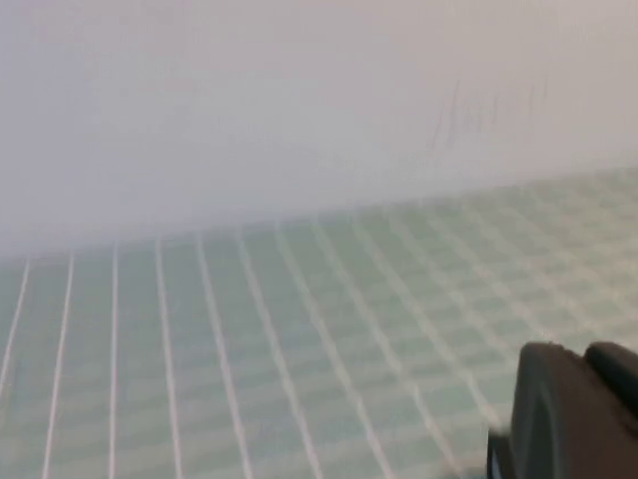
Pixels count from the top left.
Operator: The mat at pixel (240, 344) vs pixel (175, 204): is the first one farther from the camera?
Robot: no
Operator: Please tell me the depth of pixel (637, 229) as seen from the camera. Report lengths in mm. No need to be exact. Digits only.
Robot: 818
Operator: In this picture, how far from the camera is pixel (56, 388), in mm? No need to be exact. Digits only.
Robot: 619
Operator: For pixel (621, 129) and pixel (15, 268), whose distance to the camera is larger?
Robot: pixel (621, 129)
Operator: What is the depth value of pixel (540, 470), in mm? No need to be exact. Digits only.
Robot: 71
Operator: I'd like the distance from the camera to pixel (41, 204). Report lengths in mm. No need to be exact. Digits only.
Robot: 787
